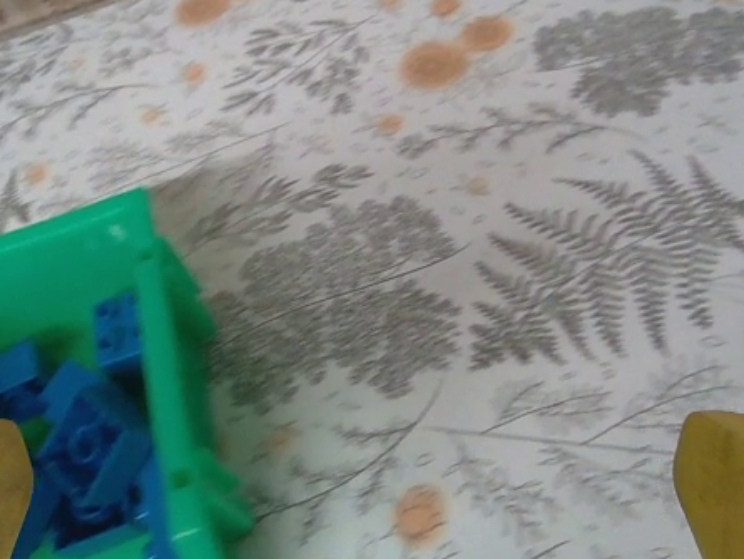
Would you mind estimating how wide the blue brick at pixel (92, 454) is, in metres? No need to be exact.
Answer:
roughly 0.04 metres
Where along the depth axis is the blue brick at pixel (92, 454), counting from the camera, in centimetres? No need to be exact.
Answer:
roughly 24 centimetres
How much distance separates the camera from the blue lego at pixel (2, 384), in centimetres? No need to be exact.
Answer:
roughly 28 centimetres
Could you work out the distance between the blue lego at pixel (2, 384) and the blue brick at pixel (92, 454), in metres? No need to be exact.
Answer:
roughly 0.07 metres
